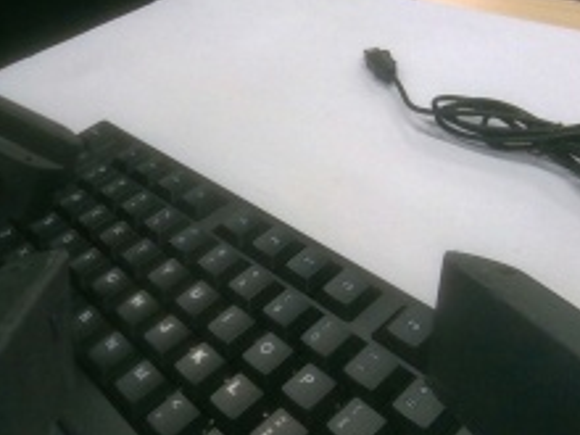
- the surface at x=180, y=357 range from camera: 199 mm
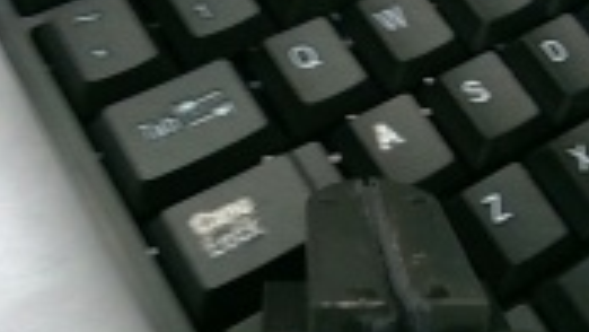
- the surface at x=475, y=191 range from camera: 117 mm
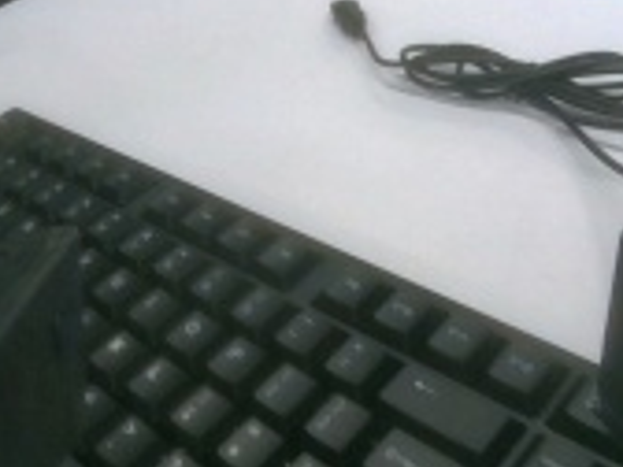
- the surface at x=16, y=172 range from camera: 330 mm
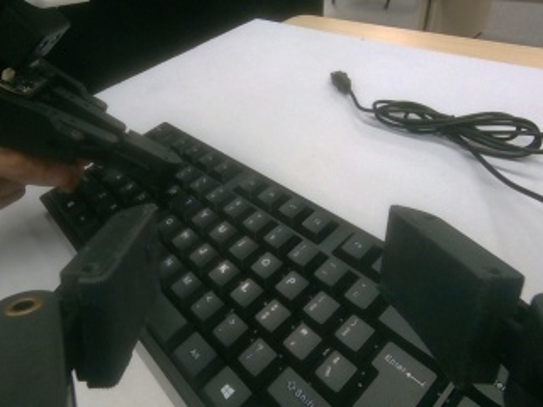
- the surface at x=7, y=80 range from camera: 190 mm
